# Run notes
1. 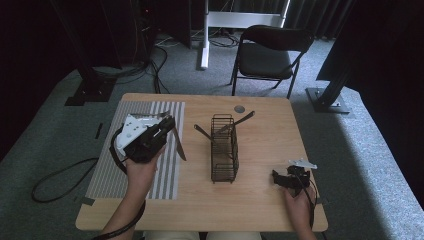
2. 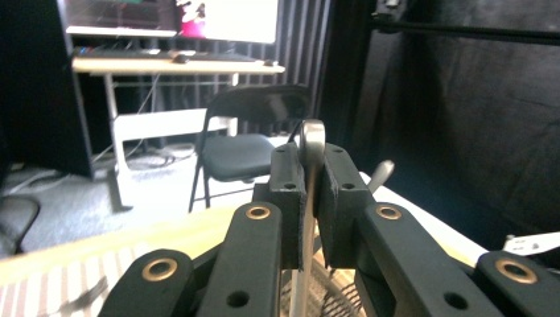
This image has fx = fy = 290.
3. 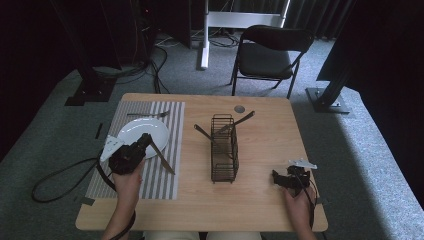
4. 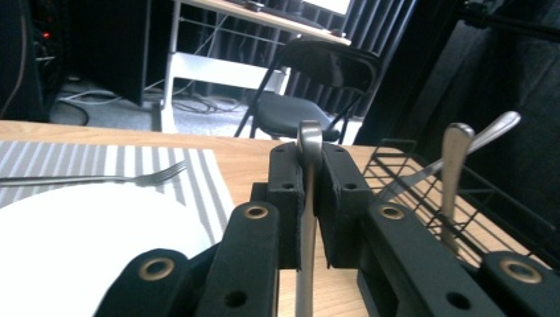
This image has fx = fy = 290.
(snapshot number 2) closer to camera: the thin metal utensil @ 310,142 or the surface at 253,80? thin metal utensil @ 310,142
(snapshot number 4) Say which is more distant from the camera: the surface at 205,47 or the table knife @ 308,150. surface at 205,47
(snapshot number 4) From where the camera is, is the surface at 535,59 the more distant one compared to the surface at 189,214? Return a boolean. true
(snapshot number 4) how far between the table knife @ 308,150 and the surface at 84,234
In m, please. 0.29
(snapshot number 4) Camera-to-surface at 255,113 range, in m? 1.11
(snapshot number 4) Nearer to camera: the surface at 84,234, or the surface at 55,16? surface at 84,234
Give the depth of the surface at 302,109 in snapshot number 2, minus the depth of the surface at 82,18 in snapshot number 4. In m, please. -0.43
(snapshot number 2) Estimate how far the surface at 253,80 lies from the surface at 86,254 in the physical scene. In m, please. 1.78
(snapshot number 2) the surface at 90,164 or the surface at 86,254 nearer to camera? surface at 86,254
